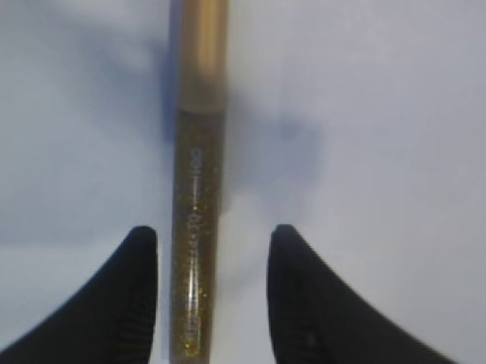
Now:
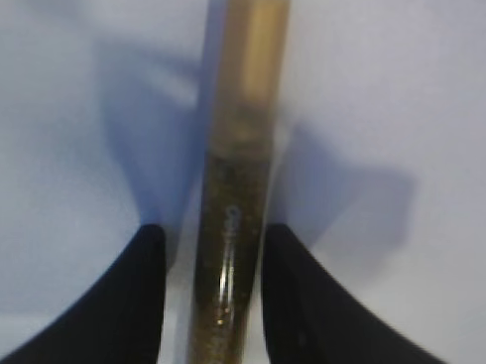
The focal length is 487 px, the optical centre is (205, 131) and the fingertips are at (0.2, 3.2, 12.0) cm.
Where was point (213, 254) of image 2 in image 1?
[184, 188]
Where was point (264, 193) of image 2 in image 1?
[221, 140]
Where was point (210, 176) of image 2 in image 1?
[178, 126]
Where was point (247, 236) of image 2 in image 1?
[209, 173]
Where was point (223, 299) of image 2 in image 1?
[194, 225]
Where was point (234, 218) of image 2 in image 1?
[197, 158]
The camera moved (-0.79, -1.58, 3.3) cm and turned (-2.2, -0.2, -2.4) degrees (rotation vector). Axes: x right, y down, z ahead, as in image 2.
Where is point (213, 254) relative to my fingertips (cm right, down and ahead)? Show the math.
Same point in image 1: (184, 188)
Lens distortion: small
Corrected for the turn = (184, 188) rotated by (2.2, 0.2, 2.4) degrees = (184, 168)
Shift in y = 168 - 254 = -86 px
Pixels from centre = 168 - 131 = 37 px
Depth = (focal length × move down - pixels from centre × move ahead) / shift = (487 × (-1.58) - 37 × 3.3) / (-86) = (-769.46 - 122.1) / (-86) = -891.56 / (-86) = 10.4 cm
Right of the camera = (x - centre x) × depth / focal length = (213 - 205) × 10.4 / 487 = 0.2 cm
Down from the camera = (y - centre y) × depth / focal length = (254 - 131) × 10.4 / 487 = 2.6 cm
Offset = (right, down, depth) - fingertips = (0.2, 2.6, 10.4) - (0.2, 3.2, 12.0) = (0.0, -0.6, -1.6) cm
Between the fingers? maybe
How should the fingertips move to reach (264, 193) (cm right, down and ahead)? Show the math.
Same point in image 1: (221, 140)
Lens distortion: small
Corrected for the turn = (221, 140) rotated by (2.2, 0.2, 2.4) degrees = (223, 122)
Shift in y = 122 - 193 = -71 px
Pixels from centre = 122 - 131 = -9 px
Depth = (focal length × move down - pixels from centre × move ahead) / shift = (487 × (-1.58) - (-9) × 3.3) / (-71) = (-769.46 - (-29.7)) / (-71) = -739.76 / (-71) = 10.4 cm
Right of the camera = (x - centre x) × depth / focal length = (264 - 205) × 10.4 / 487 = 1.3 cm
Down from the camera = (y - centre y) × depth / focal length = (193 - 131) × 10.4 / 487 = 1.3 cm
Offset = (right, down, depth) - fingertips = (1.3, 1.3, 10.4) - (0.2, 3.2, 12.0) = (1.1, -1.9, -1.6) cm
Between the fingers? no
